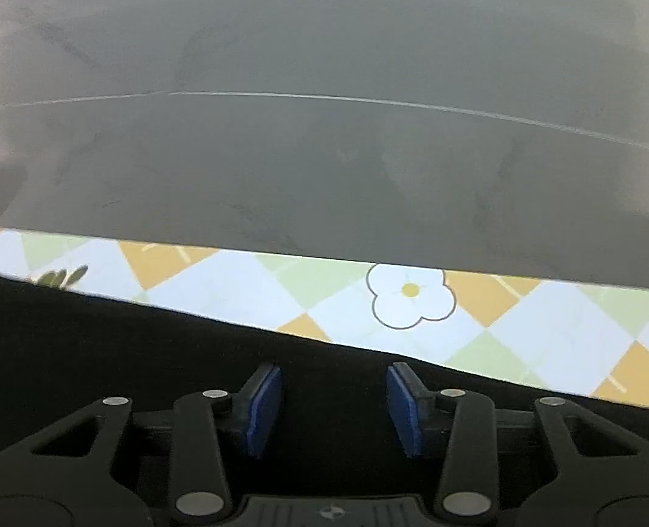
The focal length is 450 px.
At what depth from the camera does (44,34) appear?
0.311 meters

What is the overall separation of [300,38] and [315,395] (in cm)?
26.3

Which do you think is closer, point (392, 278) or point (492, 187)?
point (392, 278)

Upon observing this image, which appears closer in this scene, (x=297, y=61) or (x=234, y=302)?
(x=234, y=302)

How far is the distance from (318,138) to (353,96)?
0.049m

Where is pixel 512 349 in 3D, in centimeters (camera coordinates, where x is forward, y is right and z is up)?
(17.0, 7.5, -3.4)

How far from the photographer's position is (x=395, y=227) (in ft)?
1.393

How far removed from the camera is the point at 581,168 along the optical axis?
0.340 meters

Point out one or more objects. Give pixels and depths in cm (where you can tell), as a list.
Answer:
- checked cloth (550, 327): 17.6 cm
- grey marbled floor (337, 44): 30.0 cm
- pants (33, 348)

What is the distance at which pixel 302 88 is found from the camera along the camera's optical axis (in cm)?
33.3

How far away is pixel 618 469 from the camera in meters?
0.057

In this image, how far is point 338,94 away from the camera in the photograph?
0.333 m

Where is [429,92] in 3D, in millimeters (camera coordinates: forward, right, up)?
(318, 77, 127)

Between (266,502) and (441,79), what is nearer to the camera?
(266,502)

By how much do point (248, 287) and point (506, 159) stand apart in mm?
256

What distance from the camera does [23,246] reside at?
0.716 ft

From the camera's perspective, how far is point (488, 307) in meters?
0.184

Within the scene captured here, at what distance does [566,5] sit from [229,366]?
0.980ft
